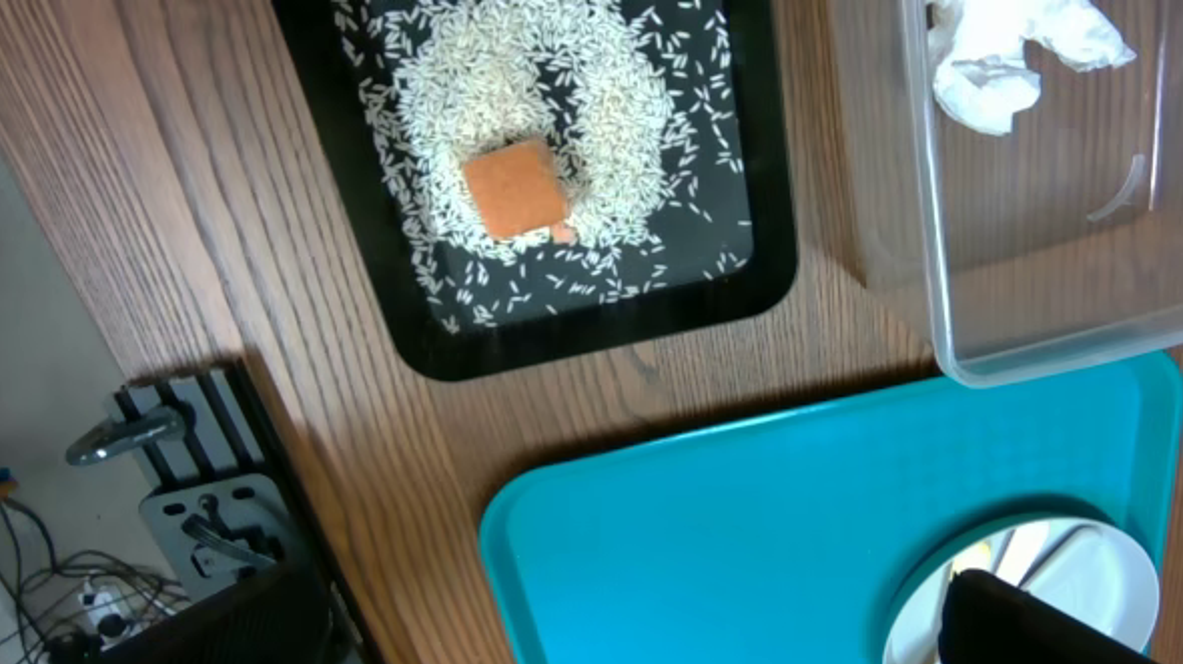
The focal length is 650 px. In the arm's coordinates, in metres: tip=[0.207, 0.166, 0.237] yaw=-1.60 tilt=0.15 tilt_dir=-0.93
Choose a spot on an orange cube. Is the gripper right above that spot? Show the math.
Orange cube: at (510, 177)
Where the gripper would land: (576, 257)
Offset right in the picture ≈ -0.028 m
Offset up in the picture ≈ 0.040 m
Picture right, in the arm's axes = (cos(yaw), sin(yaw)) = (cos(-1.60), sin(-1.60)) = (-0.029, -1.000)
Picture up, in the arm's axes = (-sin(yaw), cos(yaw)) = (1.000, -0.029)
Move = offset right × picture right + offset up × picture up = -0.028 × (-0.029, -1.000) + 0.040 × (1.000, -0.029) = (0.041, 0.027) m
Target = tip + move = (0.207, 0.166) + (0.041, 0.027) = (0.248, 0.193) m
Length of the move = √(0.041² + 0.027²) = 0.049 m
Lined up (within 0.02 m)? 0.049 ≥ 0.02, so no
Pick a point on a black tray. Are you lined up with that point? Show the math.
Black tray: at (454, 358)
Where the gripper would land: (576, 257)
Offset right in the picture ≈ -0.062 m
Offset up in the picture ≈ -0.049 m
Picture right, in the arm's axes = (cos(yaw), sin(yaw)) = (cos(-1.60), sin(-1.60)) = (-0.029, -1.000)
Picture up, in the arm's axes = (-sin(yaw), cos(yaw)) = (1.000, -0.029)
Move = offset right × picture right + offset up × picture up = -0.062 × (-0.029, -1.000) + (-0.049) × (1.000, -0.029) = (-0.047, 0.063) m
Target = tip + move = (0.207, 0.166) + (-0.047, 0.063) = (0.160, 0.229) m
Length of the move = √((-0.047)² + 0.063²) = 0.079 m
Lined up (within 0.02 m)? 0.079 ≥ 0.02, so no
